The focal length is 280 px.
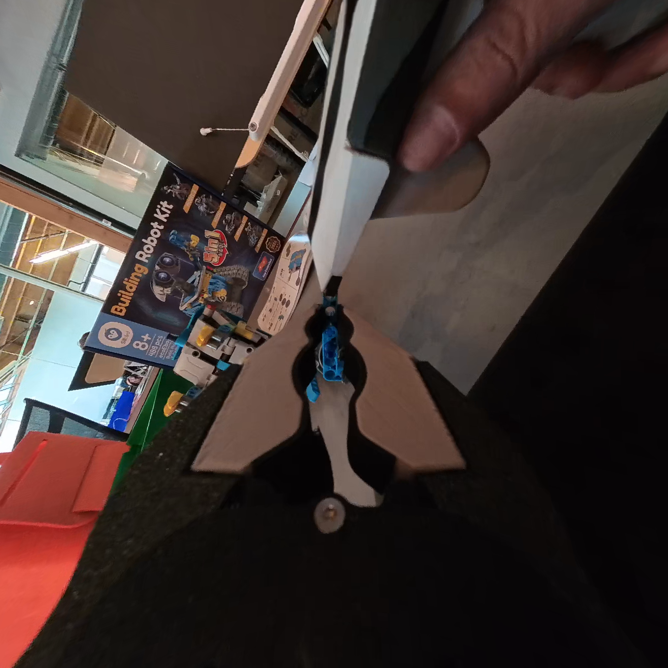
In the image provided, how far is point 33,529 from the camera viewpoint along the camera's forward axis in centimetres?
42.3

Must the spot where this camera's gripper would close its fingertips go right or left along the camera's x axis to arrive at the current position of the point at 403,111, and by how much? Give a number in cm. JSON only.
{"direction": "right", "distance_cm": 1.9}

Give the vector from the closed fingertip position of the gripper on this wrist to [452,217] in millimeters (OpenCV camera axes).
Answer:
(89, -73, 58)

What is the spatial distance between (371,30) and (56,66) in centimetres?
440.1

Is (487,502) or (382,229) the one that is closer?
(487,502)

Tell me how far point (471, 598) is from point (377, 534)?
0.015 m

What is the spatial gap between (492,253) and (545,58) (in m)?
0.109

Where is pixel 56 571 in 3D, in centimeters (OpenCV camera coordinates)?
(-42.1, 36.0, 42.5)

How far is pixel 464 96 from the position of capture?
0.076 m

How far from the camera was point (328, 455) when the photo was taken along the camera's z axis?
228 mm

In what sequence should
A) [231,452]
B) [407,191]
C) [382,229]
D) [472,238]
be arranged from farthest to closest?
[382,229], [472,238], [407,191], [231,452]

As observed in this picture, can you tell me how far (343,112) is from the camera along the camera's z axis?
8.4 cm

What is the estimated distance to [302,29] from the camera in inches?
15.76

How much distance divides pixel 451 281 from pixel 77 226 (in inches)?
109.79

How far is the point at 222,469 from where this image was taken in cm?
6.3

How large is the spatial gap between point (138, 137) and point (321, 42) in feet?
1.111

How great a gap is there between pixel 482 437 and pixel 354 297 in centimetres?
22.0

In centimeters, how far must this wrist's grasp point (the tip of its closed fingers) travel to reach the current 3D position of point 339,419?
11.6

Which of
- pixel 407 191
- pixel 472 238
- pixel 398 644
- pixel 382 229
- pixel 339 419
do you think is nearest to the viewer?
pixel 398 644

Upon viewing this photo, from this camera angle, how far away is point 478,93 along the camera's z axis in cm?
7.5

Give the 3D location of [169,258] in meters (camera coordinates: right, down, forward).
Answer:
(-0.276, -0.127, 0.472)

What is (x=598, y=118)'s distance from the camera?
0.150 meters

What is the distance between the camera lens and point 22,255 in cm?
349.2

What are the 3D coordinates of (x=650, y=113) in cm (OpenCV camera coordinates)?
(14.8, -10.3, 13.1)

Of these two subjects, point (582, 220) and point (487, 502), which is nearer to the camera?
point (487, 502)

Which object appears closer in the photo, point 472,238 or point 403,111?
point 403,111

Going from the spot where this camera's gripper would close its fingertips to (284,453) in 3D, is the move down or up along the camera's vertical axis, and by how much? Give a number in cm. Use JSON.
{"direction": "down", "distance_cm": 4.3}
